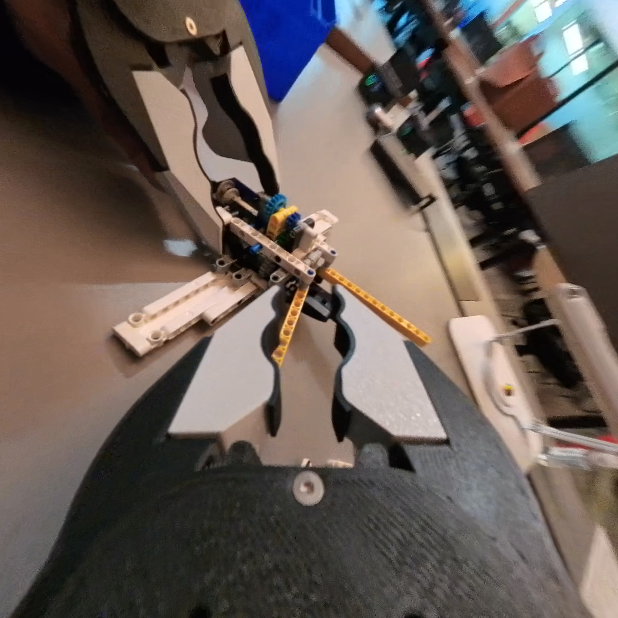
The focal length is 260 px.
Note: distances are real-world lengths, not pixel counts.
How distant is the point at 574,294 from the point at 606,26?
7137 millimetres

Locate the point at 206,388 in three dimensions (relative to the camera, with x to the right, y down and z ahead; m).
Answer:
(-0.029, 0.023, 0.074)

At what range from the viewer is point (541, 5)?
4496mm

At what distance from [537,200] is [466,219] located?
3401 millimetres

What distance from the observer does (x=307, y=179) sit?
311 mm

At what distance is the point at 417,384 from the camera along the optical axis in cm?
7.6

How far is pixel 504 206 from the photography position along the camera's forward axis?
5.341 ft

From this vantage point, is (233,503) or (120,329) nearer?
(233,503)

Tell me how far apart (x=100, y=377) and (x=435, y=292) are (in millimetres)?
413

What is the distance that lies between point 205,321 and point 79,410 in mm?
78

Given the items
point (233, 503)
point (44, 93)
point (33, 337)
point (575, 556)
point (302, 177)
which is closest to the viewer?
point (233, 503)

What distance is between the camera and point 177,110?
0.136 metres

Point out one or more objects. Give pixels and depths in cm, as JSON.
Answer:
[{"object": "blue bin", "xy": [287, 43], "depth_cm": 27.5}]

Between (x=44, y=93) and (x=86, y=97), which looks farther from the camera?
(x=44, y=93)

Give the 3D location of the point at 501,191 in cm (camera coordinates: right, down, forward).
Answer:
(107.6, -65.9, 144.9)

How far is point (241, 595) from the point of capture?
3.8 centimetres

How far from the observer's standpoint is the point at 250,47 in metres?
0.163

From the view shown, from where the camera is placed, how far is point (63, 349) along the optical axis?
0.133 metres
